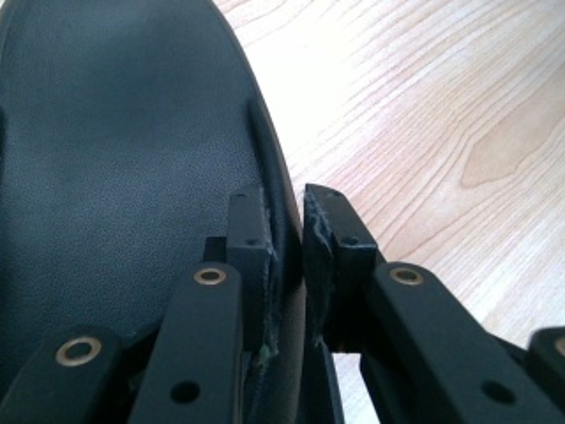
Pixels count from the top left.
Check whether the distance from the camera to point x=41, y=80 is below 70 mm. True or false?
false
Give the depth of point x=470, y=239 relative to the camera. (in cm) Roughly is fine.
18
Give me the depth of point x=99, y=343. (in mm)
59
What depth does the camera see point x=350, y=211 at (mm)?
92
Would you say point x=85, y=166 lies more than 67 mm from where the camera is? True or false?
true
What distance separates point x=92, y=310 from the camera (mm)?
95
